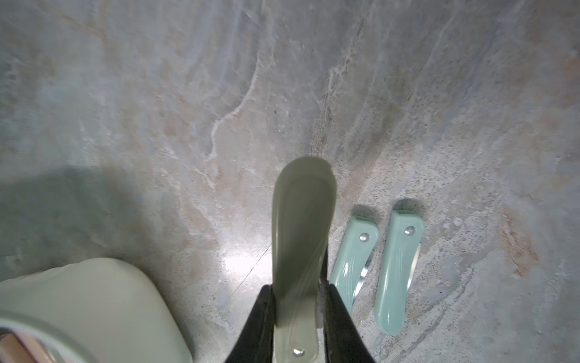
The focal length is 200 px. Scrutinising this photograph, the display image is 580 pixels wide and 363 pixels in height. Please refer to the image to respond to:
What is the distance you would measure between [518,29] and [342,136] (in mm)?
111

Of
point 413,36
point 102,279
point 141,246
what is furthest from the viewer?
point 141,246

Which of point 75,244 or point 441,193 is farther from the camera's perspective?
point 75,244

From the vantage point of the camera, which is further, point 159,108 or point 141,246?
point 141,246

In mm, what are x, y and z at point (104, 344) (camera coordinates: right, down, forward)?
(-109, 88, 117)

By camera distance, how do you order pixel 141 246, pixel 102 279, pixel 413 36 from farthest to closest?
1. pixel 141 246
2. pixel 102 279
3. pixel 413 36

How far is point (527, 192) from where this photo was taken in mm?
139

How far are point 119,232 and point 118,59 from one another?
4.60 inches

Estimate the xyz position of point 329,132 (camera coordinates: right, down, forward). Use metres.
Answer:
(0.023, -0.029, 0.132)

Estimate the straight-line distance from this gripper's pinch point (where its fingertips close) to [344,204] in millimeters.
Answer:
70

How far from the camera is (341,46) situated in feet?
0.39

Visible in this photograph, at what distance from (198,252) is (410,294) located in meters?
0.17

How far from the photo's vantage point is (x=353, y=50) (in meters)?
0.12

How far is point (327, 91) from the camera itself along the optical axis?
0.415ft

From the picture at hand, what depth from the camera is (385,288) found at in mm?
153

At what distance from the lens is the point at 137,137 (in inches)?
5.46

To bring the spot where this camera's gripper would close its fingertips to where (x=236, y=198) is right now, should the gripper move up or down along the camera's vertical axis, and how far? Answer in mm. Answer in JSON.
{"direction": "up", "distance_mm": 38}

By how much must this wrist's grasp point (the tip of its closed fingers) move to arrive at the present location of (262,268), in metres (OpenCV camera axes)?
(-0.025, 0.015, 0.067)

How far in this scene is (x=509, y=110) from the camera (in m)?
0.12

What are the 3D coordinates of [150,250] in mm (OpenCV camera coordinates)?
(-115, 53, 163)

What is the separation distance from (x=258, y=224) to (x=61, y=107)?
0.491 feet

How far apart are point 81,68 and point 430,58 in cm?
21.4

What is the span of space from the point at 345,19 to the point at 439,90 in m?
0.07

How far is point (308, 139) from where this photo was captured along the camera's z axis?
134 mm

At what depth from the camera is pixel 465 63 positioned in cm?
12.0

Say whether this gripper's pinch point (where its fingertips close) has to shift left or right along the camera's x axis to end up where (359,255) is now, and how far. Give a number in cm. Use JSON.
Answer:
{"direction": "right", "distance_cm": 4.7}

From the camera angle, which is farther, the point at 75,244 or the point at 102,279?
the point at 75,244
